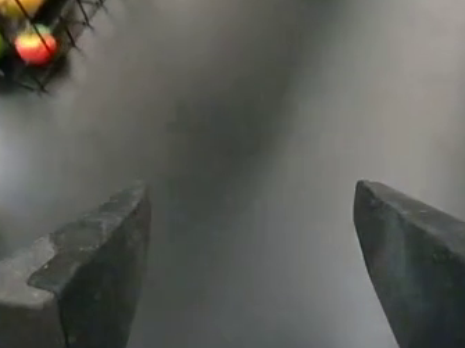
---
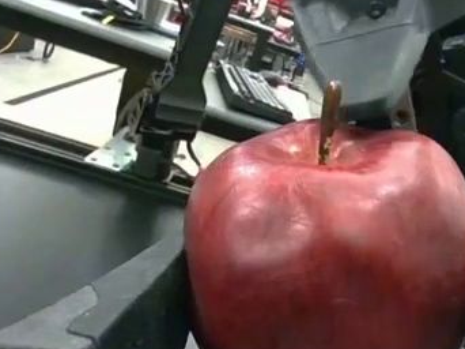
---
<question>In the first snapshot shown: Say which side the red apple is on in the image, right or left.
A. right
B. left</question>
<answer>B. left</answer>
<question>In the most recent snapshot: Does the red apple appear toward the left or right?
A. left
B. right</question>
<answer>B. right</answer>
